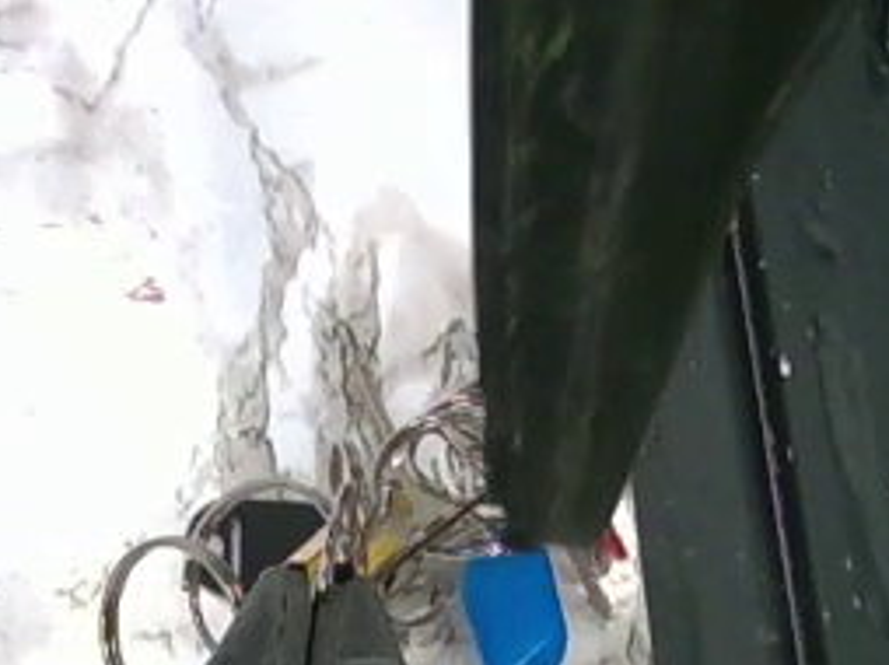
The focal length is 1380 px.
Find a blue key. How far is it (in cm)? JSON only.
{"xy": [516, 607], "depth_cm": 28.7}
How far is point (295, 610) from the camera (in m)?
0.132
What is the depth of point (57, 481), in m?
0.307
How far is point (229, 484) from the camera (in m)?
0.309
